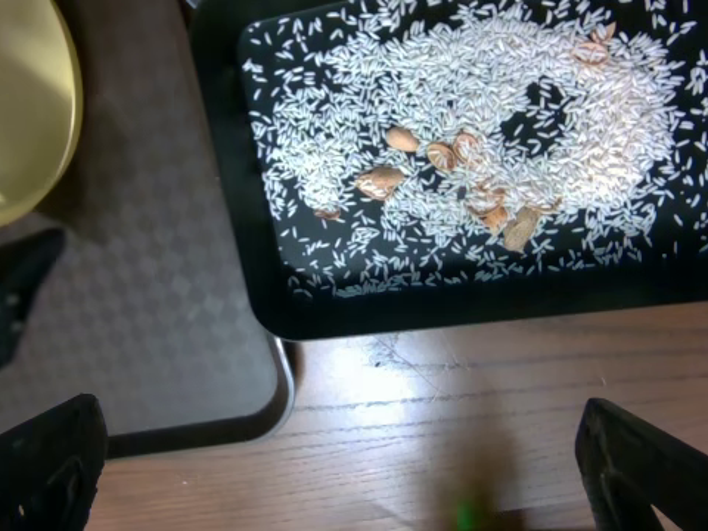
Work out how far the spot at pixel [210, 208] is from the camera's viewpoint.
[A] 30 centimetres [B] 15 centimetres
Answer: A
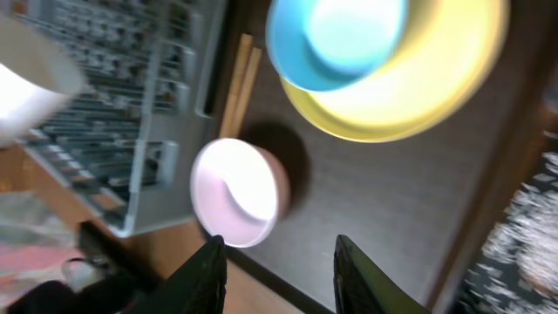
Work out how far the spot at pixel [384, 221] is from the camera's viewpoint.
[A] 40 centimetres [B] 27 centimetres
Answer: B
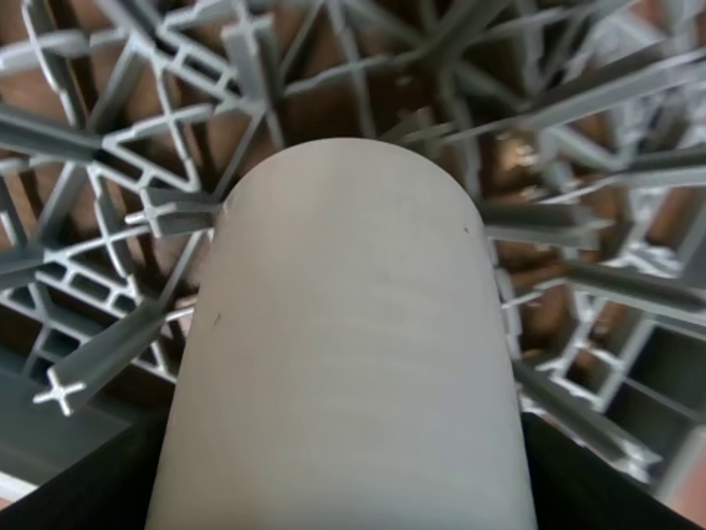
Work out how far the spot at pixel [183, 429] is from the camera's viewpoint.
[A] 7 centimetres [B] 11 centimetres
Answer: A
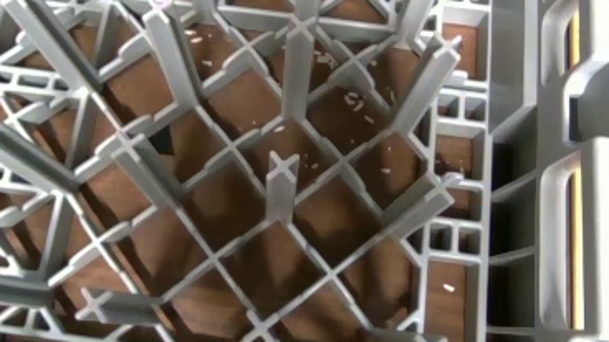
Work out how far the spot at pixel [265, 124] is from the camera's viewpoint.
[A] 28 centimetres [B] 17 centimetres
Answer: A
